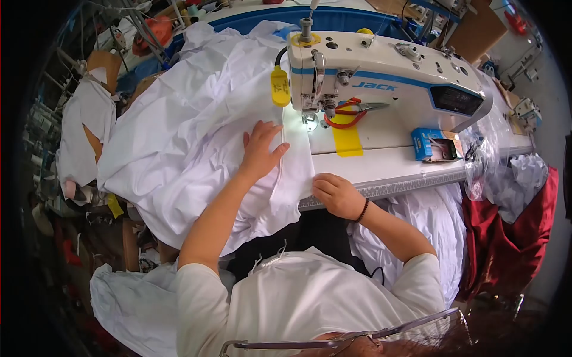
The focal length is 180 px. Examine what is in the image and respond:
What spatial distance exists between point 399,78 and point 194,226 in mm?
435

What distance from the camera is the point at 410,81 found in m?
0.225

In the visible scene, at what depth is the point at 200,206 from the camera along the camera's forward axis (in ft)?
1.113

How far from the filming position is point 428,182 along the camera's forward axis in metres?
0.400

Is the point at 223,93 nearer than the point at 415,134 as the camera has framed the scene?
No

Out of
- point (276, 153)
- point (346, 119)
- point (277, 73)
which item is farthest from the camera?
point (346, 119)

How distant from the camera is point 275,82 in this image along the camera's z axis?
0.249m

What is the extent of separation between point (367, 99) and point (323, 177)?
0.255m

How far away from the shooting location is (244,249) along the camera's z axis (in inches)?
21.75

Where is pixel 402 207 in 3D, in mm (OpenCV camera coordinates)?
(361, 105, 559)

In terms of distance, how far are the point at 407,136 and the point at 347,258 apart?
41.7 centimetres

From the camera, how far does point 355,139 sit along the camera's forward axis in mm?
415

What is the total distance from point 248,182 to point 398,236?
315 millimetres

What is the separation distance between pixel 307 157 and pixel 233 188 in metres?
0.171

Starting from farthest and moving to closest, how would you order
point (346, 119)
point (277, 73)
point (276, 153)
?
point (346, 119) > point (276, 153) > point (277, 73)

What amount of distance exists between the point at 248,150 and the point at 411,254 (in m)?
0.402

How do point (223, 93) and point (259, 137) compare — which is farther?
point (223, 93)

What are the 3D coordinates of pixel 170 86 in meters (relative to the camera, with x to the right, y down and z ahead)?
(-0.445, -0.313, 0.457)

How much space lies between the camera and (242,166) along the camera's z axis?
1.150 ft

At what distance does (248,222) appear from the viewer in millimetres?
418

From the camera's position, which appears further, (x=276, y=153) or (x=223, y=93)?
(x=223, y=93)

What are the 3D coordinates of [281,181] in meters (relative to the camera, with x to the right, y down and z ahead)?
(-0.038, 0.009, 0.386)

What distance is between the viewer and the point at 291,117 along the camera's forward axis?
41.7 cm
